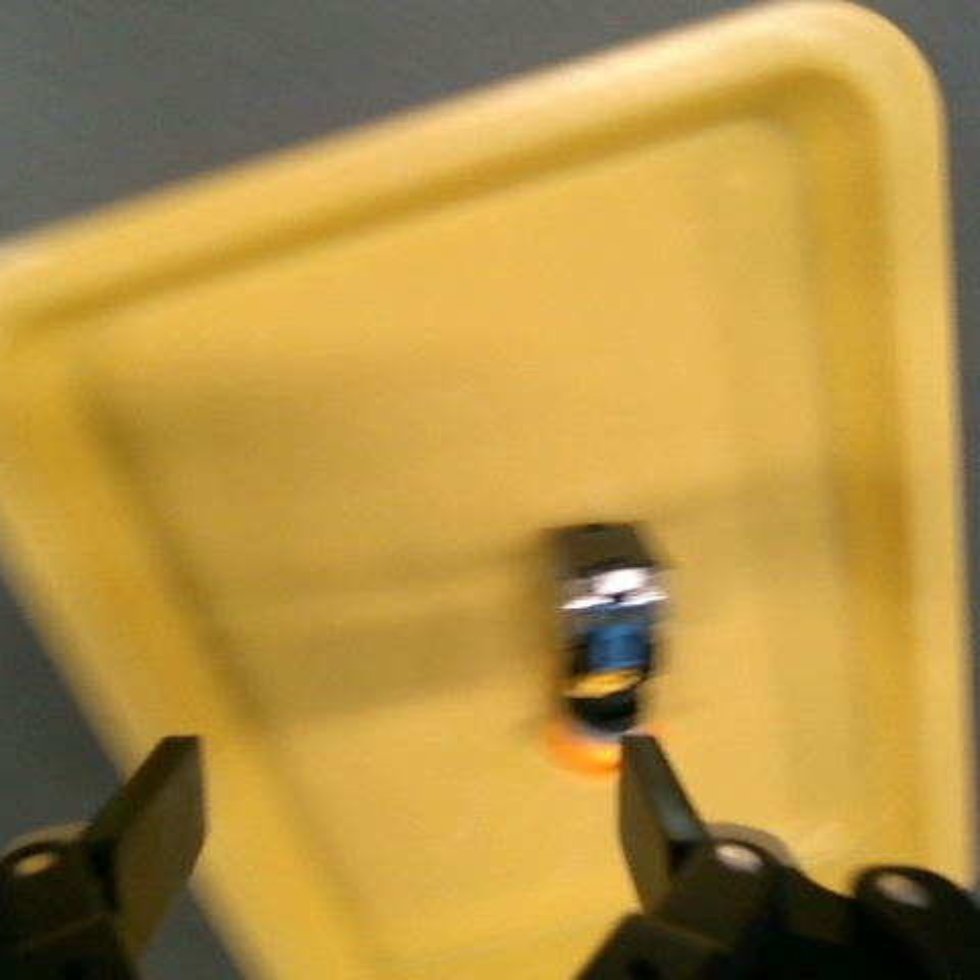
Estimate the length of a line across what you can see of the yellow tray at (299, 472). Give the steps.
Real size ≈ 29.7 cm
Edges: (44, 639), (958, 423)
Size in pixels = √((958 - 44)² + (639 - 423)²) = 939 px
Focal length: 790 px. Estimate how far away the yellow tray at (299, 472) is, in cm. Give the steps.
Depth = focal length · real size / size in pixels = 790 · 29.7 / 939 = 25.0 cm
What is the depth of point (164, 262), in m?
0.20
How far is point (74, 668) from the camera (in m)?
0.27
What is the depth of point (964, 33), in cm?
20.9
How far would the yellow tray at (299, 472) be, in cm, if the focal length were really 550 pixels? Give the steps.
Depth = focal length · real size / size in pixels = 550 · 29.7 / 939 = 17.4 cm
